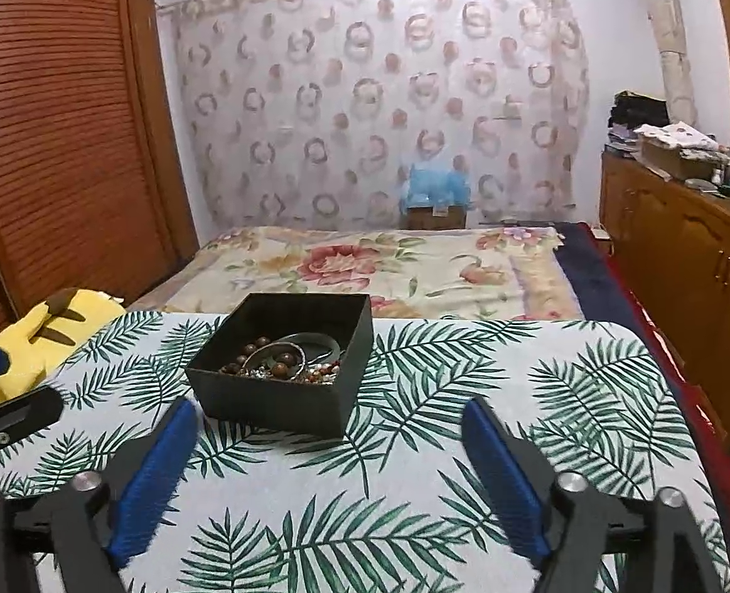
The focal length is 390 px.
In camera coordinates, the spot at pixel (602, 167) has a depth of 1.83 m.
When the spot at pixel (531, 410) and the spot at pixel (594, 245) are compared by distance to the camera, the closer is the spot at pixel (531, 410).
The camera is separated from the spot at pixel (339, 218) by 2.24 m.
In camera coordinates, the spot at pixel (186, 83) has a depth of 1.92 m.
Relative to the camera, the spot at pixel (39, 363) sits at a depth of 0.52 m.
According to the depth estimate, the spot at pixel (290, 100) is 1.94 m from the camera.
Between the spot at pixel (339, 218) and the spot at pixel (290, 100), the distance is 0.75 m.
